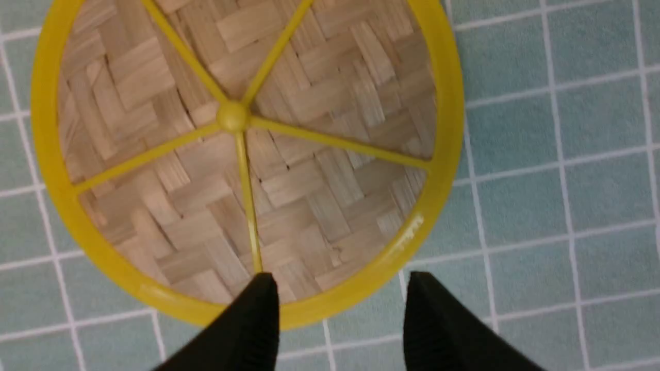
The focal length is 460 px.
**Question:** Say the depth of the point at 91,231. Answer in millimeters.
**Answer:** 233 mm.

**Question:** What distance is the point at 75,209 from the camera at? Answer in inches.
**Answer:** 9.1 in.

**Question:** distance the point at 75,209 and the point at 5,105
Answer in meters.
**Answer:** 0.070 m.

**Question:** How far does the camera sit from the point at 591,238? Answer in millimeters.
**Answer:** 253 mm.

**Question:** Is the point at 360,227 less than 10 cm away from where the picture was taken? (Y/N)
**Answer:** N.

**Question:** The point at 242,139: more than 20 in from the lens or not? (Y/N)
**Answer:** N.

